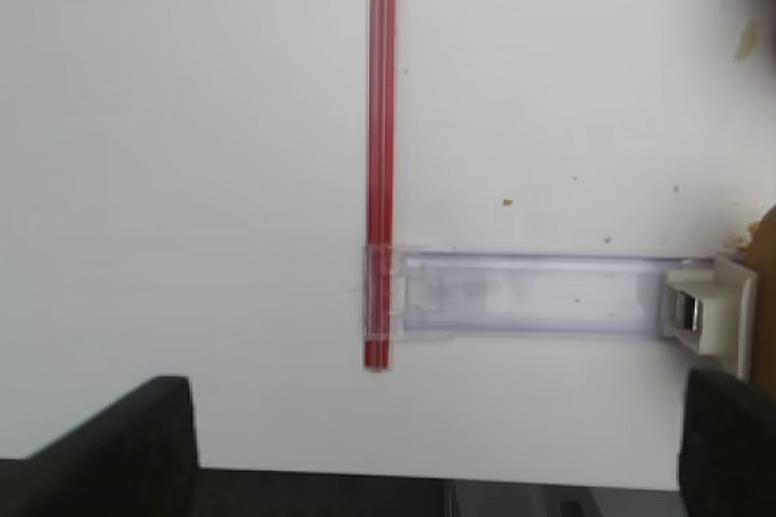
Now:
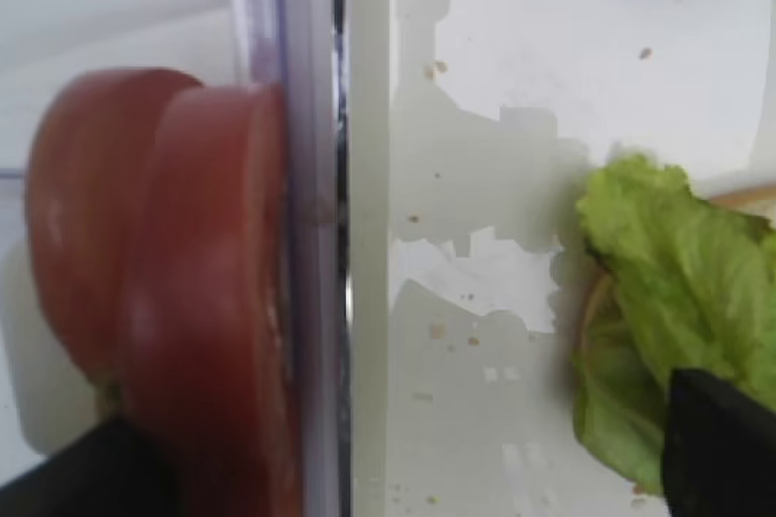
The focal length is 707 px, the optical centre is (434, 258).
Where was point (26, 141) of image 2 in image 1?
out of view
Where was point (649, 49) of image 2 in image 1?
out of view
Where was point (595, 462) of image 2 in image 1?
out of view
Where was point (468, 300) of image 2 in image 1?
out of view
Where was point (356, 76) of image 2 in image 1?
out of view
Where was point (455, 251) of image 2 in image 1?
out of view
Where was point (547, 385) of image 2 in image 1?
out of view
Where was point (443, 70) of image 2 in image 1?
out of view
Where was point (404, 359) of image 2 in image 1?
out of view
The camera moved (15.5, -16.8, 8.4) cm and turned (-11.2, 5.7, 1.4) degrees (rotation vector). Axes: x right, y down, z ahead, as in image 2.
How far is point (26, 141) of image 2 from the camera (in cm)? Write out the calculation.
Same point in image 1: out of view, so can't triangulate
Depth ≈ 15.6 cm
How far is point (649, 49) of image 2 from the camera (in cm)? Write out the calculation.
Same point in image 1: out of view, so can't triangulate
Depth ≈ 15.7 cm
